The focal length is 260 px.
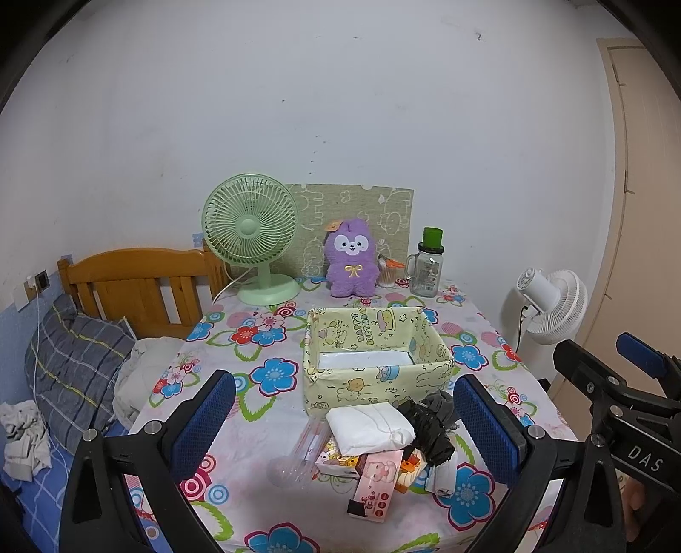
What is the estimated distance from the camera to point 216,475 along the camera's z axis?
0.242 meters

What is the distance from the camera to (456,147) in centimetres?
65.0

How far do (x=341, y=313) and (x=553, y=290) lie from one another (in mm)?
760

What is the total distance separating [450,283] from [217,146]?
84.0 centimetres

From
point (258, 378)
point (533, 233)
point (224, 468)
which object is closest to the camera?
point (224, 468)

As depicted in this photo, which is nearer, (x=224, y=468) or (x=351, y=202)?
(x=224, y=468)

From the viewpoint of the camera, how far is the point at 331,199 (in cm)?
71.4

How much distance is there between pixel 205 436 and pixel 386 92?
824 millimetres

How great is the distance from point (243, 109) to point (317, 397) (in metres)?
0.755

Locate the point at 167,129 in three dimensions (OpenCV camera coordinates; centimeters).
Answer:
(-54.8, -52.5, 55.3)

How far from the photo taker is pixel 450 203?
73.0cm

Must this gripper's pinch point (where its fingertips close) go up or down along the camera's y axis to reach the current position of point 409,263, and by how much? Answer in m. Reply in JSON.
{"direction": "up", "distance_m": 0.134}

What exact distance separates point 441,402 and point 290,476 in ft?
0.693

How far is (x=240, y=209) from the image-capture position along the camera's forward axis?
49.2 centimetres

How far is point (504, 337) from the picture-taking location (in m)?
0.976

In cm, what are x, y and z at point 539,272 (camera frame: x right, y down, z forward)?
(65.0, -8.1, 68.7)

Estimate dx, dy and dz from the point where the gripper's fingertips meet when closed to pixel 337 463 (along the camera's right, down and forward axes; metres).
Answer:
(-0.006, 0.148, 0.117)

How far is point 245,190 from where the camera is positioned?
1.575 feet

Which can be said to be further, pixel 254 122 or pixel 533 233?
pixel 533 233

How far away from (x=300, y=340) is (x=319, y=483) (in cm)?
30.2

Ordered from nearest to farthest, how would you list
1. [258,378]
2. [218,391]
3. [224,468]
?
[218,391] < [224,468] < [258,378]

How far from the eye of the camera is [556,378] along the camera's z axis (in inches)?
42.49

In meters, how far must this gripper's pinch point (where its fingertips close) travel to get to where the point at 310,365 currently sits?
0.190

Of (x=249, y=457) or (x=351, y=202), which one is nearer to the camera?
(x=249, y=457)

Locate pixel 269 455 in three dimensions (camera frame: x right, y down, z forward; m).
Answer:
(-0.095, 0.203, 0.283)

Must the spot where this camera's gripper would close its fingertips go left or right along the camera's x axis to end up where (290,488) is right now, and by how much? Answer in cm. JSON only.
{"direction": "left", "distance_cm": 6.2}

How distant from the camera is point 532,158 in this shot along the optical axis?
25.70 inches
